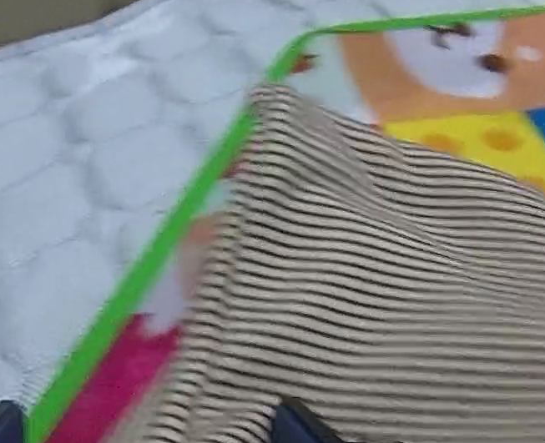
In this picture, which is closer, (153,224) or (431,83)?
(153,224)

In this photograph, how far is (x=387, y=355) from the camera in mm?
166

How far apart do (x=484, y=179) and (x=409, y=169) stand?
0.027m

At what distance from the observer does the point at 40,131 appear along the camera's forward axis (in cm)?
37.6

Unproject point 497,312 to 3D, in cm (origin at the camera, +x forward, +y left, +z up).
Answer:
(17.5, -6.7, -2.5)

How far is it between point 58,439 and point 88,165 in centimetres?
17.6

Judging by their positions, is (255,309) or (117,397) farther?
(117,397)

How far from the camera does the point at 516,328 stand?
17.1cm

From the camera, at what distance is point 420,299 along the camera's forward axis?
17.8cm

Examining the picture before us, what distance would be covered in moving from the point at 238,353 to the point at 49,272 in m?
0.154

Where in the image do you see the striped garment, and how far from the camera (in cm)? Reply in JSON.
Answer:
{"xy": [377, 288], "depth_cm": 17.9}

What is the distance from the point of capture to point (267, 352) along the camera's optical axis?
0.164m

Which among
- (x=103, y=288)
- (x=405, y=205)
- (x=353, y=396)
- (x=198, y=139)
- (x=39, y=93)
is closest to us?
(x=353, y=396)

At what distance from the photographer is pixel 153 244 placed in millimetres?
285

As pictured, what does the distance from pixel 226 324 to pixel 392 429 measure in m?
0.053

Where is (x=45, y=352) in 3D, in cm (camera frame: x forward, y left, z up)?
(24.6, 9.4, -5.5)

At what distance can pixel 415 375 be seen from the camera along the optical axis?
0.533 ft

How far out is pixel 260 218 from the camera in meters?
0.190
